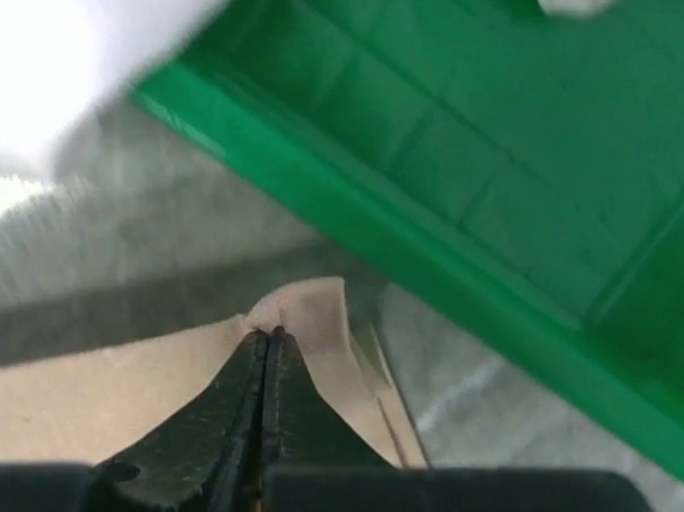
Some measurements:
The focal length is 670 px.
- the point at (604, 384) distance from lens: 16 centimetres
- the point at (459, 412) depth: 22 centimetres
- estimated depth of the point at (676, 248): 22 centimetres
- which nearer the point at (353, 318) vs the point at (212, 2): the point at (212, 2)
